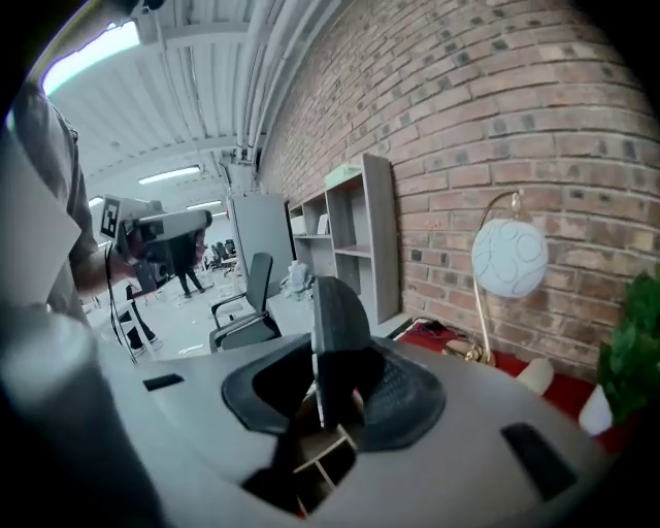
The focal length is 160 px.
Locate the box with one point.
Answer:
(322, 467)

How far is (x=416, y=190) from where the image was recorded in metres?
0.455

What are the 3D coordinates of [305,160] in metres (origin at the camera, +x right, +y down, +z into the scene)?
(-0.221, -0.764, 1.055)

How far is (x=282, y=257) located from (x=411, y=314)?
1343mm

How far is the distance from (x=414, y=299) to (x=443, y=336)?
0.614ft

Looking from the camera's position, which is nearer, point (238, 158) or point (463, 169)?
point (463, 169)

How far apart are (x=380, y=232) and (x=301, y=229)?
0.661 meters

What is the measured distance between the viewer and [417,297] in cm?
55.1

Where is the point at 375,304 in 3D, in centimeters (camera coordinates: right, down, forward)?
(15.2, 16.3, 55.1)

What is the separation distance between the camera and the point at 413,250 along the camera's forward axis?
0.526 meters

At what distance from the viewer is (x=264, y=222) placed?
1.445m

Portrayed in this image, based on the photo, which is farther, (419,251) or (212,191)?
(212,191)

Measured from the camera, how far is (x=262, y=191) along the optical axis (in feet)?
8.737

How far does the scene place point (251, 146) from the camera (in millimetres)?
1940

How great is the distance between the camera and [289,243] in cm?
160.6

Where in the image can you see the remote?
(335, 320)

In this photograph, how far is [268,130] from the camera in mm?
1833

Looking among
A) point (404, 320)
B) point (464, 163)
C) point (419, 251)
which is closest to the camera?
point (464, 163)

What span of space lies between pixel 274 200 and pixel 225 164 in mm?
2329
